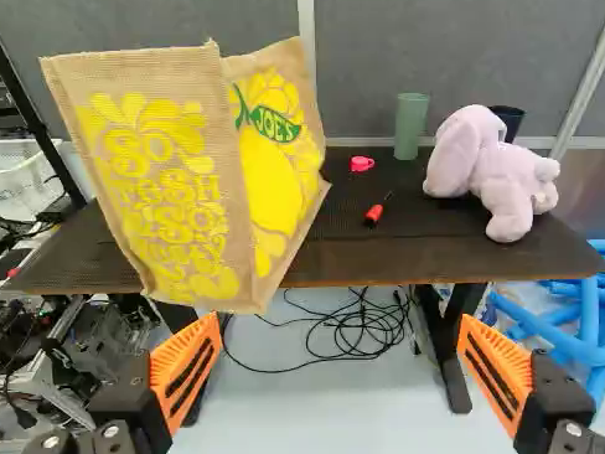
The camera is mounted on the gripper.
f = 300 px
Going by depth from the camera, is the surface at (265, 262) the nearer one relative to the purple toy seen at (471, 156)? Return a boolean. true
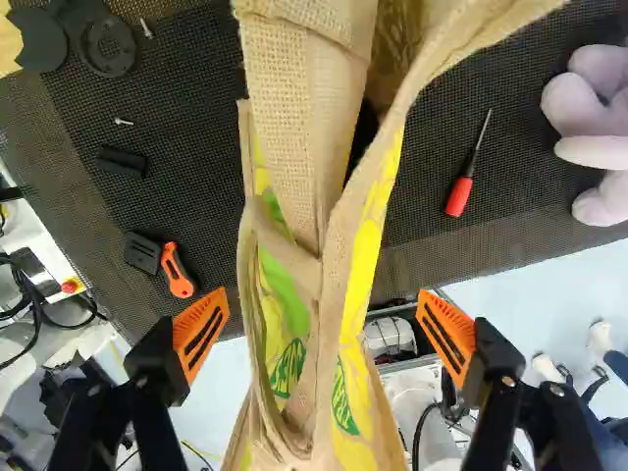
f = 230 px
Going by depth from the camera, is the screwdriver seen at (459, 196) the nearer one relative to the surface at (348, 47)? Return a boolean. false
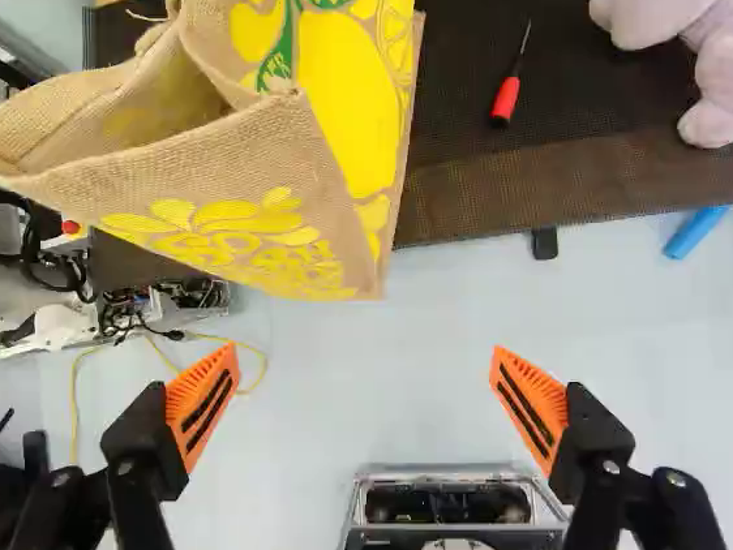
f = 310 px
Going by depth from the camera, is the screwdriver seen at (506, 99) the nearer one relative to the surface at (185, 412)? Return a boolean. false
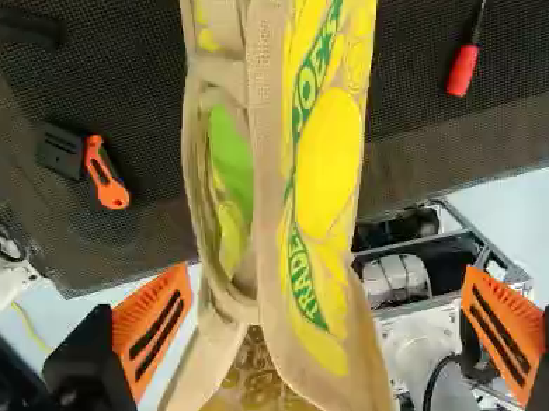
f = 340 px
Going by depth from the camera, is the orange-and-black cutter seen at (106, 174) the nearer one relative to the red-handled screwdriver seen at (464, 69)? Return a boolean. false
